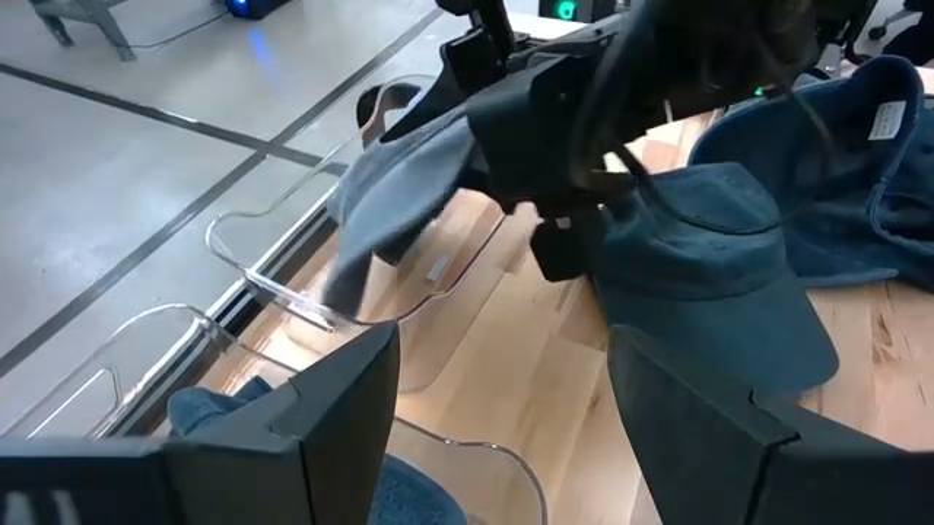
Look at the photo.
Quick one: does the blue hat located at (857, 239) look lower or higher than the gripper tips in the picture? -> The blue hat located at (857, 239) is higher in the picture.
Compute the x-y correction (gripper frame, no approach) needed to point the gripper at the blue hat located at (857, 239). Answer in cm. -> Go 31.0 centimeters to the right and 5.6 centimeters down.
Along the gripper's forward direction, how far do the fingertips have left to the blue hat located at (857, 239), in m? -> 0.277 meters ahead.
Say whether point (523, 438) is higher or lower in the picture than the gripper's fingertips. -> Point (523, 438) is lower in the picture.
